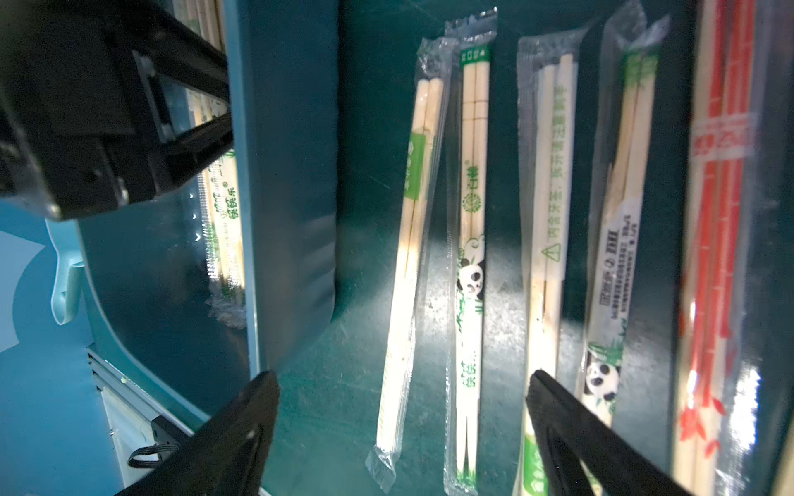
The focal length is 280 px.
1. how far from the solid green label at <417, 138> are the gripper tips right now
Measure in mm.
97 millimetres
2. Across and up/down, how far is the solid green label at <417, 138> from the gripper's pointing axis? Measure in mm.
8 millimetres right, then 69 millimetres up
